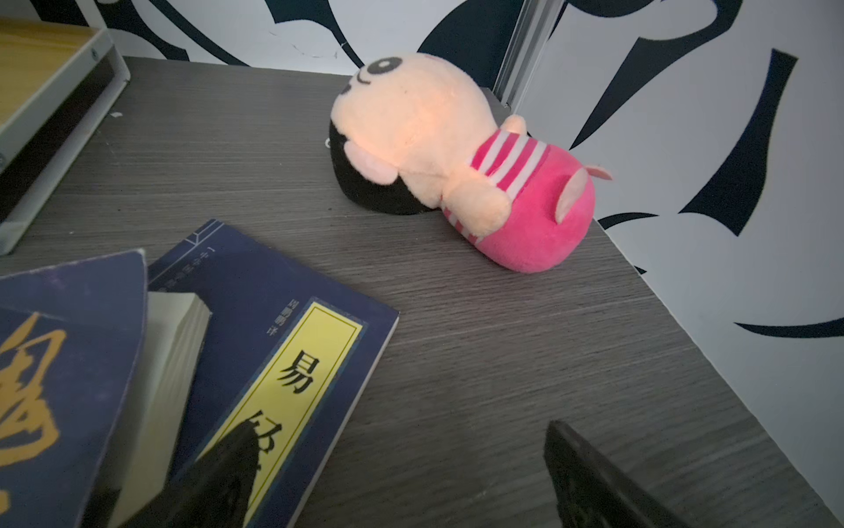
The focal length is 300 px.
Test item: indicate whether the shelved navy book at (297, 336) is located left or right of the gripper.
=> left
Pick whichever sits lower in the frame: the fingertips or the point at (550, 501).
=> the point at (550, 501)
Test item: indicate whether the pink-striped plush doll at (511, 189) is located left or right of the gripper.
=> right
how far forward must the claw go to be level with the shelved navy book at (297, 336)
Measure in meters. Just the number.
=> 0.05
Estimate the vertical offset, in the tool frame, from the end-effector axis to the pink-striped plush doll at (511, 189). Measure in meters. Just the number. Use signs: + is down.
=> -0.05
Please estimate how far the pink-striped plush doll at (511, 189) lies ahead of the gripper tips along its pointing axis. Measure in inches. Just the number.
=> 4
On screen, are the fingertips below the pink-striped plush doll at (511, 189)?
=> yes
